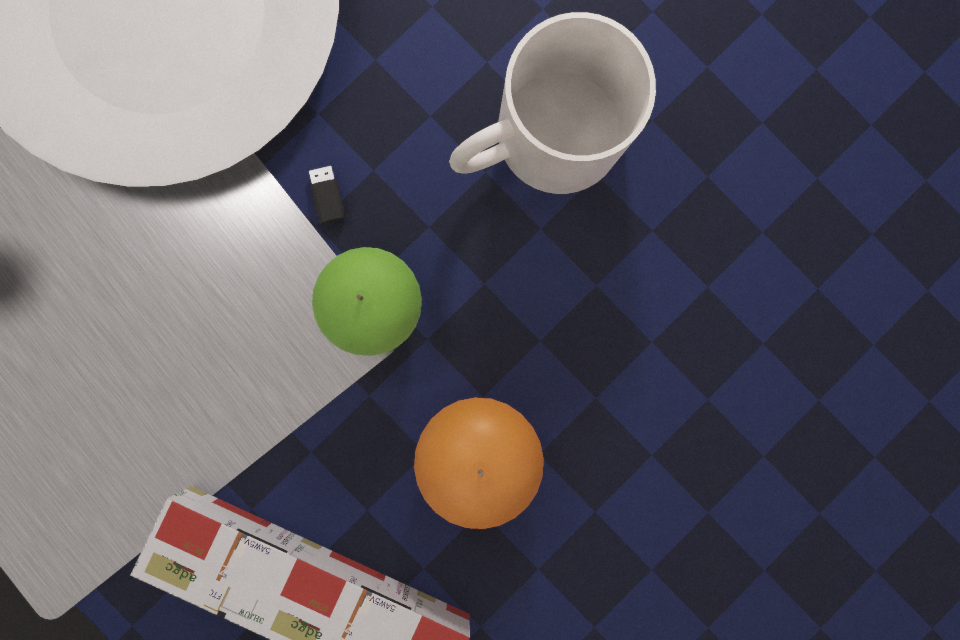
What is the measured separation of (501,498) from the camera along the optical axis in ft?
1.35

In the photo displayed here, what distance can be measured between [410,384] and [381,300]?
0.251 feet

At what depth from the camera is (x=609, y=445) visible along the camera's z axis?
480 mm

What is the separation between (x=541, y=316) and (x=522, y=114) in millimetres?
128

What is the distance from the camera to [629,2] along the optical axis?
0.49 metres

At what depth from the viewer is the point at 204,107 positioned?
1.563ft

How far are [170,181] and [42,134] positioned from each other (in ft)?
0.27

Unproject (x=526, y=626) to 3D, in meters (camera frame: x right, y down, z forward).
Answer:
(0.029, 0.189, 0.474)

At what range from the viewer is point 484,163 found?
1.511 ft

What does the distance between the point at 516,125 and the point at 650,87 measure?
74mm

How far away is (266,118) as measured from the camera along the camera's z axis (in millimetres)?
464

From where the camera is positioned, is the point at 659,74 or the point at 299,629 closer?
the point at 299,629

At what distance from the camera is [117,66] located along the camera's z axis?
1.566 feet

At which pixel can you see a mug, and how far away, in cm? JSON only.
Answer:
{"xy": [567, 105], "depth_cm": 48.5}

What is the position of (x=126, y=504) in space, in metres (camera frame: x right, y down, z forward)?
(-0.216, 0.113, 0.470)

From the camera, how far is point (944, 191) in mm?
493

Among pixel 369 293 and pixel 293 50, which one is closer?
pixel 369 293
